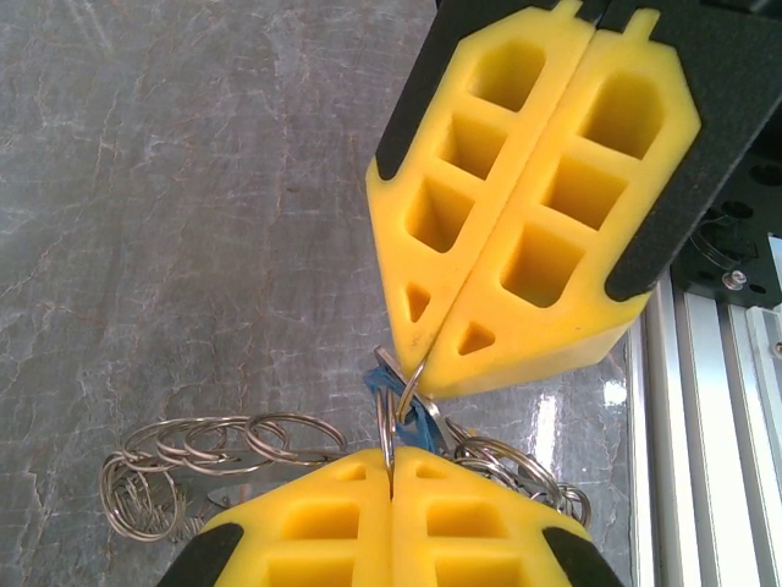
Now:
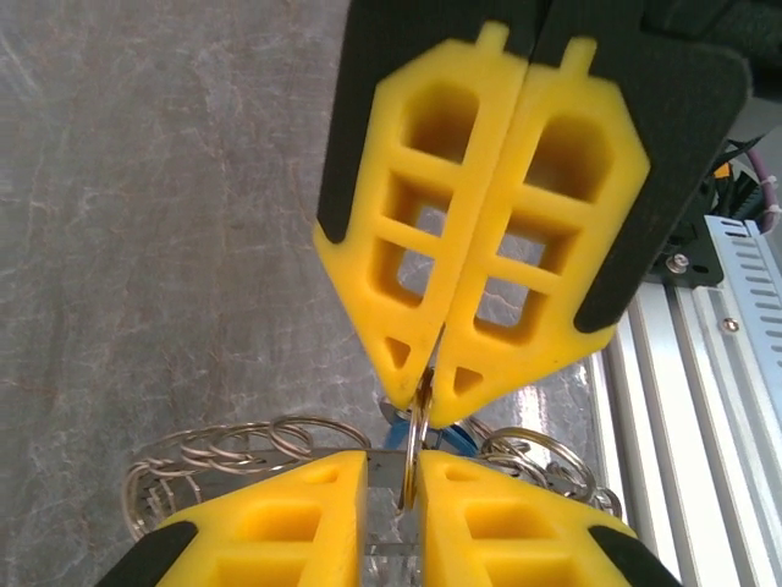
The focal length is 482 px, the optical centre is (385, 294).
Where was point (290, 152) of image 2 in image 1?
[351, 124]
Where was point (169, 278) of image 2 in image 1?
[223, 230]
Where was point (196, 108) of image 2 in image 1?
[264, 71]
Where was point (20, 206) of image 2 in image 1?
[90, 145]
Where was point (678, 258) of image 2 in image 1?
[736, 275]
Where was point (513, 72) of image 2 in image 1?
moved
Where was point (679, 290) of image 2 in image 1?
[733, 308]
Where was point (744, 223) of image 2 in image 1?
out of view
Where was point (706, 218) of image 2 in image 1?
[770, 239]
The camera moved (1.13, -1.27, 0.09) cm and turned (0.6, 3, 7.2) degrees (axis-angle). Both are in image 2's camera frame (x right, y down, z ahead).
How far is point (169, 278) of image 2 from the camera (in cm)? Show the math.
In image 1: (223, 230)
Lens distortion: small
Without the rotation = (223, 230) rotated by (-0.6, -3, -7.2) degrees = (188, 257)
Parallax in y = 257 - 278 = -21 px
Pixels from centre = 257 - 294 = -37 px
Depth = (focal length * move down - pixels from centre * move ahead) / parallax = (482 * (-1.27) - (-37) * 0.09) / (-21) = (-612.14 - (-3.33)) / (-21) = -608.81 / (-21) = 29.0 cm
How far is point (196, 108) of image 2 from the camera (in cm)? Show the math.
In image 1: (264, 71)
Lens distortion: small
Without the rotation = (264, 71) rotated by (-0.6, -3, -7.2) degrees = (210, 92)
Parallax in y = 92 - 108 = -16 px
Pixels from centre = 92 - 294 = -202 px
Depth = (focal length * move down - pixels from centre * move ahead) / parallax = (482 * (-1.27) - (-202) * 0.09) / (-16) = (-612.14 - (-18.18)) / (-16) = -593.96 / (-16) = 37.1 cm
